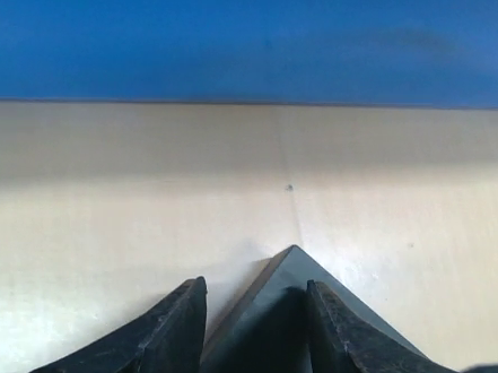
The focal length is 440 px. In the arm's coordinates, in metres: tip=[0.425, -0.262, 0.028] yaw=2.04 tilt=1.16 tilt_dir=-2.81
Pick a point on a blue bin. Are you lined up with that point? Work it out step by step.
Blue bin: pixel (351, 34)
Spot straight below the gripper: (255, 289)
Error right in the image ~ 0.016 m
Error up in the image ~ 0.069 m
Image right, in the arm's axes = (cos(yaw), sin(yaw)) = (cos(2.04), sin(2.04)) = (-0.452, 0.892)
Image up, in the arm's axes = (-sin(yaw), cos(yaw)) = (-0.892, -0.452)
Move = error right * image right + error up * image up = 0.016 * (-0.452, 0.892) + 0.069 * (-0.892, -0.452) = (-0.069, -0.017) m
New position = tip + move = (0.425, -0.262) + (-0.069, -0.017) = (0.356, -0.279) m
Length of the move = sqrt((-0.069)**2 + (-0.017)**2) = 0.071 m
Lined up (within 0.02 m)? 0.071 >= 0.02, so no
